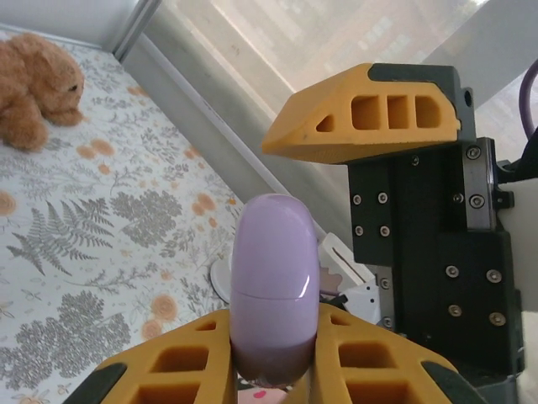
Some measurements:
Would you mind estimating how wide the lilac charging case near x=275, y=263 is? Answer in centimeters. 1.9
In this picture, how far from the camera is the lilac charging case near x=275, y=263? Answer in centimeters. 6.9
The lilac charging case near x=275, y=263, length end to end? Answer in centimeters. 4.3
